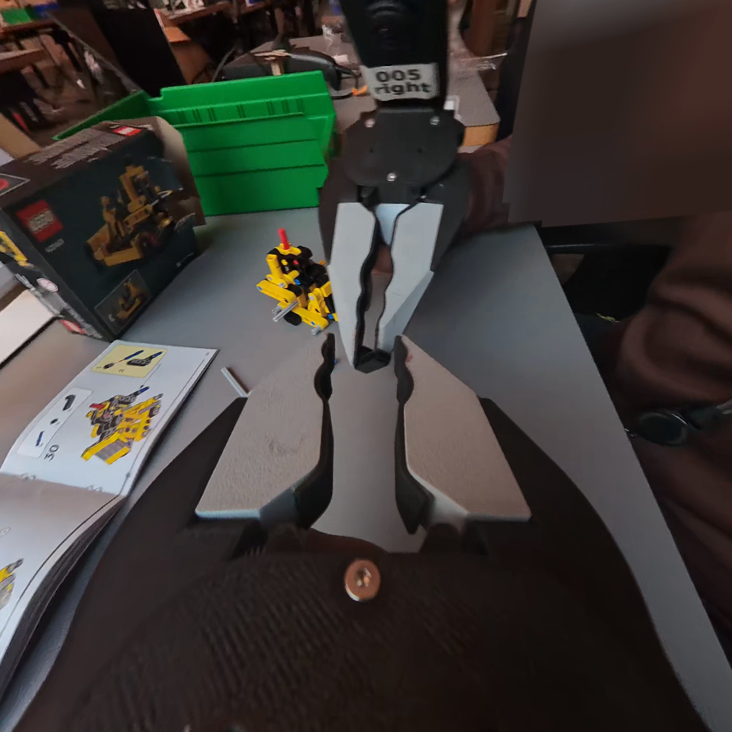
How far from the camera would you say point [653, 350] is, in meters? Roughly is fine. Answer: 0.27 m
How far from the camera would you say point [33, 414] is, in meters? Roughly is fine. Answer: 0.23 m
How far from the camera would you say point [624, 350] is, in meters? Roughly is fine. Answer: 0.29 m
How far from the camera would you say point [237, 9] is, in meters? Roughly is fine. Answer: 2.84 m
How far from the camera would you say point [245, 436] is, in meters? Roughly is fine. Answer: 0.08 m
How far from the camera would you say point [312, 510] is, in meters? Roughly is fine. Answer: 0.07 m
